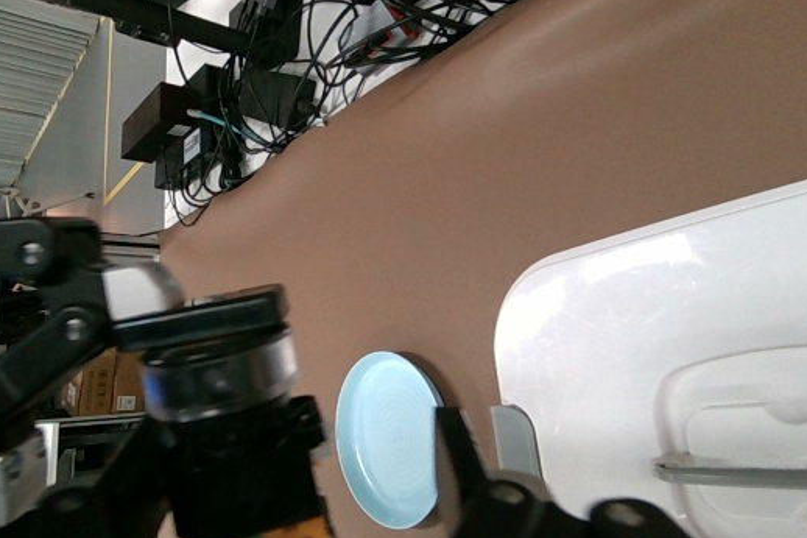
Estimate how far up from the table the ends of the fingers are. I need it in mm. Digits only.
377
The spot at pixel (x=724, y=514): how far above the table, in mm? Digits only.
146
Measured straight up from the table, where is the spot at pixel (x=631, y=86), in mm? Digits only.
0
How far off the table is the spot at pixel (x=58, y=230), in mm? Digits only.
438
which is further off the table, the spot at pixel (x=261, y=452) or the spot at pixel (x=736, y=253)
spot at pixel (x=261, y=452)
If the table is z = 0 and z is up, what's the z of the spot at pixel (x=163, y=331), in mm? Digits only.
421
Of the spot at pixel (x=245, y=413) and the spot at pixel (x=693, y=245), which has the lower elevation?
spot at pixel (x=693, y=245)
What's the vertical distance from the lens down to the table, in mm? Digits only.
474
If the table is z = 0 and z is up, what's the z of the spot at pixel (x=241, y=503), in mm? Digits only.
407
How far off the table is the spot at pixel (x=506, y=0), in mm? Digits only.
0
